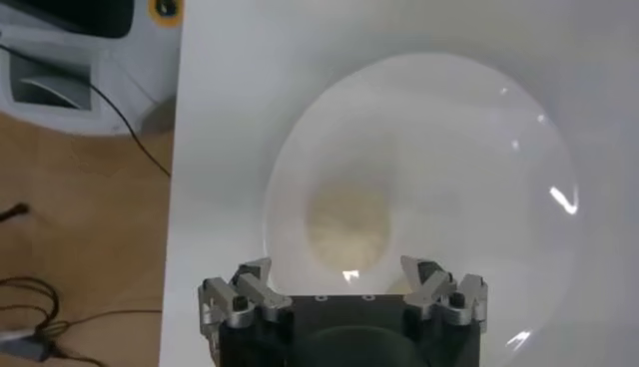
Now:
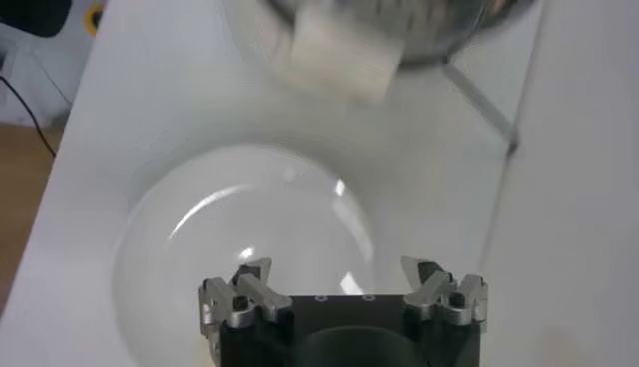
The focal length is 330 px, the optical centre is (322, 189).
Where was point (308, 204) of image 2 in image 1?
[479, 128]
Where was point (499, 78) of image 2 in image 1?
out of view
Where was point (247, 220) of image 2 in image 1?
[406, 161]
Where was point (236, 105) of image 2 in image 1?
[366, 16]
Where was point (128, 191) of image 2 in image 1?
[262, 150]
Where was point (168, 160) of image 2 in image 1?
[299, 102]
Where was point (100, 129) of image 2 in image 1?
[217, 79]
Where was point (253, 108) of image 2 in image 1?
[387, 15]
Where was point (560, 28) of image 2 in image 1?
out of view
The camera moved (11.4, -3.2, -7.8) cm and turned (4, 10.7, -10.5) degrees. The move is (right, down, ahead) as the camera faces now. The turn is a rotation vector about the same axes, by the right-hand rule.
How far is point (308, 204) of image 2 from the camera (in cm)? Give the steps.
In image 1: (479, 128)
Lens distortion: small
With the camera's turn undone = (479, 128) rotated by (-4, -10.7, 10.5) degrees = (414, 177)
Parallax in x = 414 − 308 = 106 px
Pixels from centre = 414 − 322 = 92 px
Depth = (focal length × move right − pixels from centre × move ahead) / parallax = (330 × 11.4 − 92 × (-7.8)) / 106 = (3762 − (-717.6)) / 106 = 4479.6 / 106 = 42.3 cm
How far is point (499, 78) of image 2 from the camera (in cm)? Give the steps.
In image 1: out of view, so can't triangulate
Estimated depth ≈ 51.0 cm
